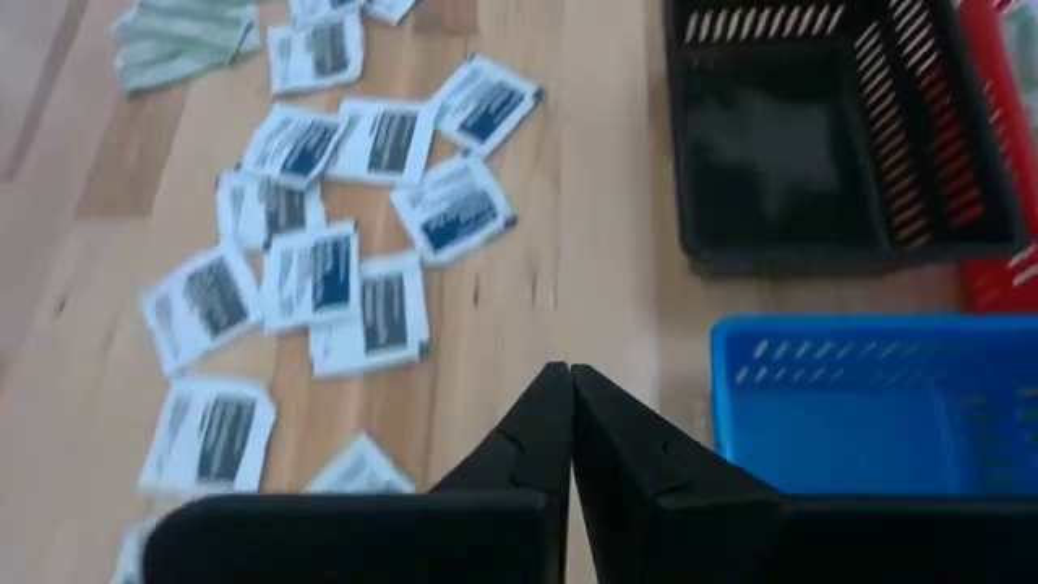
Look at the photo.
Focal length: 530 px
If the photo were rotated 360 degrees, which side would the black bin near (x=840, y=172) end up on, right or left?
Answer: right
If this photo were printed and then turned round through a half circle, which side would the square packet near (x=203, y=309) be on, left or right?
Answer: right
